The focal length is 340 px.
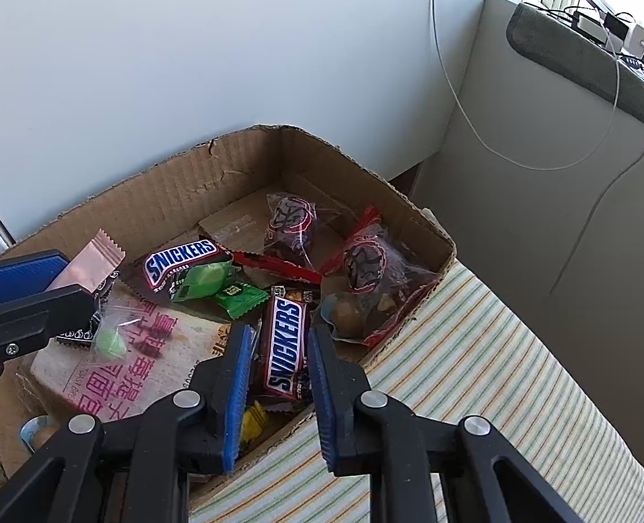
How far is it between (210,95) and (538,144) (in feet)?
1.55

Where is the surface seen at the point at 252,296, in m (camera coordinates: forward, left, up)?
(0.193, 0.039, -0.020)

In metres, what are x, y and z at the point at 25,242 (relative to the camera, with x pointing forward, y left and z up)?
(0.147, 0.174, 0.009)

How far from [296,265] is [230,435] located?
0.14 metres

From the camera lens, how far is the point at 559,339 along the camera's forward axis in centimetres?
53.0

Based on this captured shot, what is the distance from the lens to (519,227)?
20.54 inches

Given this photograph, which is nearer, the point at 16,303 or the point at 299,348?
the point at 16,303

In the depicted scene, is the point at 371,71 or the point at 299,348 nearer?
the point at 299,348

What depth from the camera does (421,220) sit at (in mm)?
198

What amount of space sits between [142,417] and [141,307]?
0.11m

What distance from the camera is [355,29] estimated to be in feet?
0.83

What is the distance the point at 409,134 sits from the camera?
0.46 meters

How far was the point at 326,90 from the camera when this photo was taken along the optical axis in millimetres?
286

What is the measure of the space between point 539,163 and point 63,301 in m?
0.58

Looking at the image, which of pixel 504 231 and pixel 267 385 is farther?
pixel 504 231

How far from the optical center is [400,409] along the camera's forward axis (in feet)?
0.24

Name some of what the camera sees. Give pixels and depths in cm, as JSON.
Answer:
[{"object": "white wall", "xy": [162, 35], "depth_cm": 15.2}, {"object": "bread pack", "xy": [140, 363], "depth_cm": 14.3}, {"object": "striped cloth", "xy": [469, 397], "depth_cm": 19.7}]

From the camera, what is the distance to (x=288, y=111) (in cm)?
27.1
